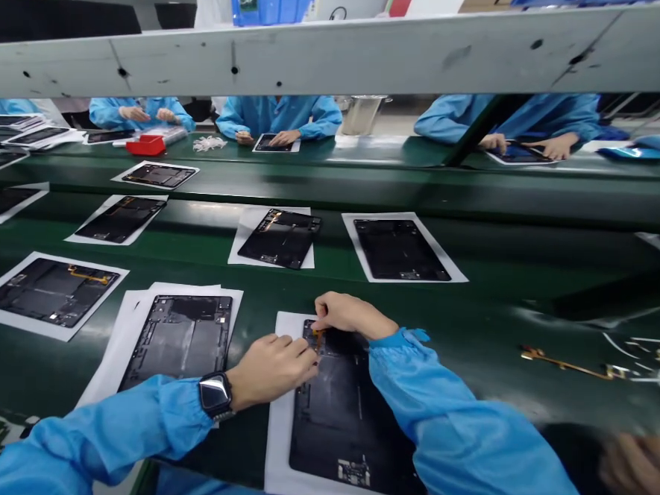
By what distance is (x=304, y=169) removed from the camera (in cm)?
94.4

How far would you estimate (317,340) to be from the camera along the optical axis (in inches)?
15.89

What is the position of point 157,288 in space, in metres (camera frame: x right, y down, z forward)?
(-0.345, 0.115, 0.394)

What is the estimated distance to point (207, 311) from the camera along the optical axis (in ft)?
1.258

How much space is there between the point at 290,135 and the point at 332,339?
957mm

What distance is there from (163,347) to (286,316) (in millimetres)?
224

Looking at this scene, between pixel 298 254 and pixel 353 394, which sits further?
pixel 298 254

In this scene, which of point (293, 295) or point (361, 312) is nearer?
point (361, 312)

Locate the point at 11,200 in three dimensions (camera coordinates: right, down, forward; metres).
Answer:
(-0.988, -0.201, 0.451)

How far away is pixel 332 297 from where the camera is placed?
1.320 feet

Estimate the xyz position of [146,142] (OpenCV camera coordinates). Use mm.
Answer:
(-685, -542, 714)

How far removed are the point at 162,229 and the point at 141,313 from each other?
0.997 feet

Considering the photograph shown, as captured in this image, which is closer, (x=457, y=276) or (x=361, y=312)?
(x=361, y=312)

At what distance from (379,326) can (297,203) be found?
1.599ft

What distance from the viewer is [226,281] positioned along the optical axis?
45.0 cm

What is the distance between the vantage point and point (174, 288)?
1.323ft

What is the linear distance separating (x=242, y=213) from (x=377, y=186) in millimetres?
554

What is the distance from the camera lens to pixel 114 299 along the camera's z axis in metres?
0.358

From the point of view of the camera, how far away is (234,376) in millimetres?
276

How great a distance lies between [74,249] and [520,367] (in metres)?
0.933

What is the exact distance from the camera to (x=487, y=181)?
101.7 centimetres
